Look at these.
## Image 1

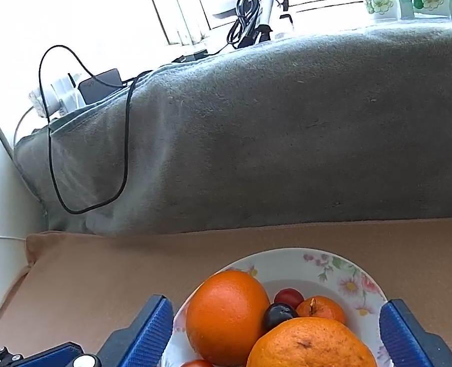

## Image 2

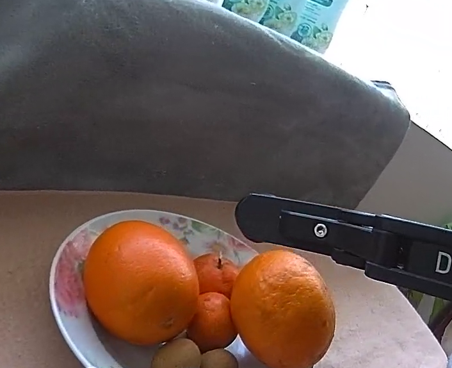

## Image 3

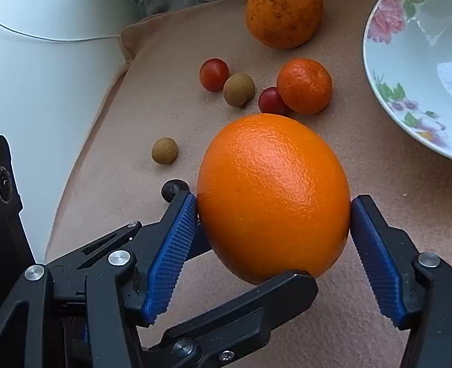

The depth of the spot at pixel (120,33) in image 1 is 82.5 centimeters.
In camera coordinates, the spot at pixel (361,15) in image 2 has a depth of 135.5 centimeters.
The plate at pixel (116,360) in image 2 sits 18.5 centimeters from the camera.
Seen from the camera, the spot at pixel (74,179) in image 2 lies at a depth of 29.6 centimeters.
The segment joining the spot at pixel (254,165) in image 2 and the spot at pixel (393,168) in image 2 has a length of 26.6 centimeters.
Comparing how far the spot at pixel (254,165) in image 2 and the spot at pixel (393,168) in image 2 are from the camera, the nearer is the spot at pixel (254,165) in image 2.
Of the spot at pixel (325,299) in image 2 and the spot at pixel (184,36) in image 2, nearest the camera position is the spot at pixel (325,299) in image 2.
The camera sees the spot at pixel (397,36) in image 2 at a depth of 148.5 centimeters.
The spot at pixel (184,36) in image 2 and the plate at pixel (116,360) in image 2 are 22.4 centimeters apart.
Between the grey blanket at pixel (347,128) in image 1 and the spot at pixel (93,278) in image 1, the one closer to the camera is the grey blanket at pixel (347,128) in image 1.
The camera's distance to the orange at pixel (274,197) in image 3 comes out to 9.9 centimeters.
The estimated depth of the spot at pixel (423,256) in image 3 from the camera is 7.4 centimeters.
